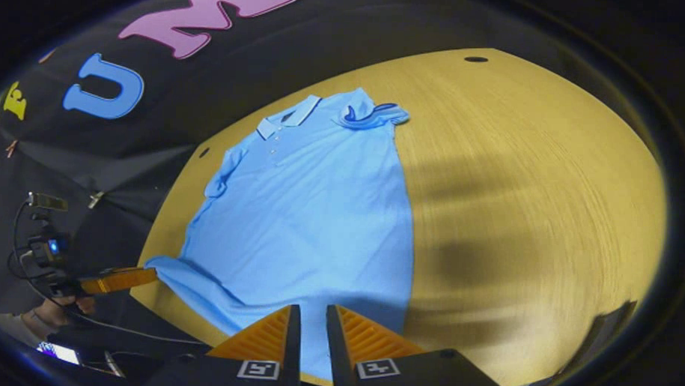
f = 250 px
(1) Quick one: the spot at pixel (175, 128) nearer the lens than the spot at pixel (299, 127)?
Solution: no
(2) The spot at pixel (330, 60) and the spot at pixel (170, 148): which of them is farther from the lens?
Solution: the spot at pixel (170, 148)
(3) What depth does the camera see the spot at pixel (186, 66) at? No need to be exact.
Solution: approximately 49 cm
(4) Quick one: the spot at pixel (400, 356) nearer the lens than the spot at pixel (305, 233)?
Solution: yes
